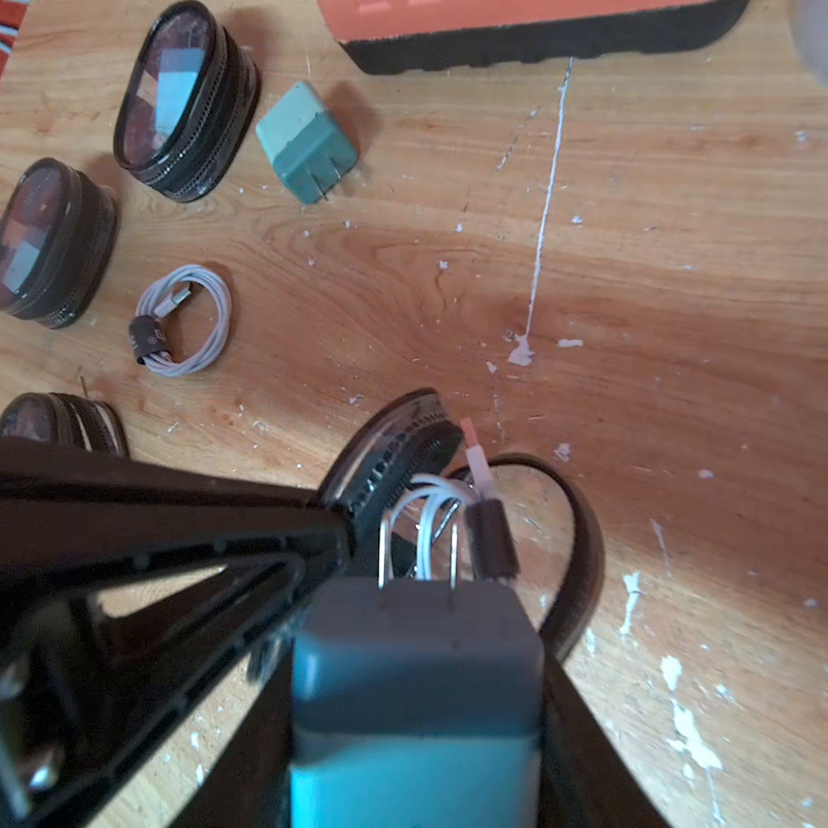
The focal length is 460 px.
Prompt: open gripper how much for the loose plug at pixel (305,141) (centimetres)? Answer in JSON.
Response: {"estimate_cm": 4.0}

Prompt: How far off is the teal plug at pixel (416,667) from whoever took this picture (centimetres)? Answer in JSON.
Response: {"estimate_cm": 7.4}

